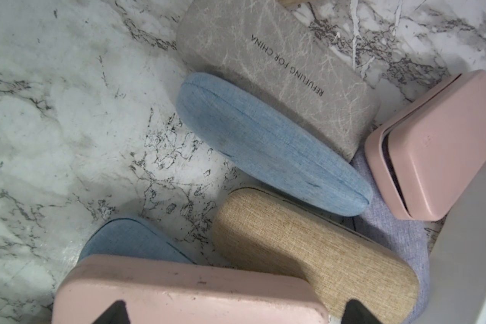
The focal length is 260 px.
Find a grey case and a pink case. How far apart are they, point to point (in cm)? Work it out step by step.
Grey case: at (244, 41), depth ~ 17.9 cm
Pink case: at (429, 149), depth ~ 17.7 cm
Difference across the image ~ 14.6 cm
Depth difference = 17.9 - 17.7 = 0.2 cm
Straight-line distance = sqrt(difference across the image**2 + depth difference**2) = sqrt(14.6**2 + 0.2**2) = 14.6 cm
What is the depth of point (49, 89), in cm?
18.5
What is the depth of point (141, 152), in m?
0.20
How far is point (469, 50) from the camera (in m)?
0.26
